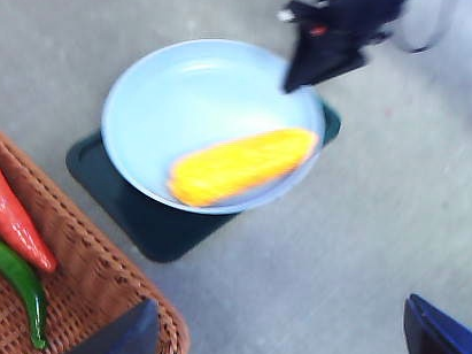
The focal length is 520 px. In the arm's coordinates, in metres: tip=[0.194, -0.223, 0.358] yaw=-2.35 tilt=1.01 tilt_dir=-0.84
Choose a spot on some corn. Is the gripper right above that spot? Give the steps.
Corn: pixel (209, 175)
Going straight down, the gripper lands: below the picture
Offset right in the picture ≈ -0.042 m
Offset up in the picture ≈ 0.253 m
Picture right, in the arm's axes = (cos(yaw), sin(yaw)) = (cos(-2.35), sin(-2.35)) = (-0.703, -0.711)
Picture up, in the arm's axes = (-sin(yaw), cos(yaw)) = (0.711, -0.703)
Move = offset right * picture right + offset up * picture up = -0.042 * (-0.703, -0.711) + 0.253 * (0.711, -0.703) = (0.209, -0.148) m
Target = tip + move = (0.194, -0.223) + (0.209, -0.148) = (0.403, -0.371) m
Length of the move = sqrt(0.209^2 + (-0.148)^2) = 0.256 m
Lined up (within 0.02 m)? 0.256 >= 0.02, so no
